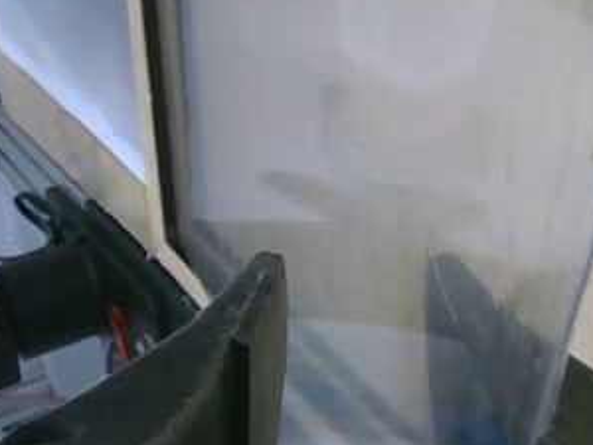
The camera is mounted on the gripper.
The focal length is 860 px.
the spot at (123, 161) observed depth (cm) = 49
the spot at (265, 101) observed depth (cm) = 28
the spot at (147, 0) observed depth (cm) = 33
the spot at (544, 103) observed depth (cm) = 18
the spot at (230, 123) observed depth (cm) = 31
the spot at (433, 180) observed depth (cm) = 22
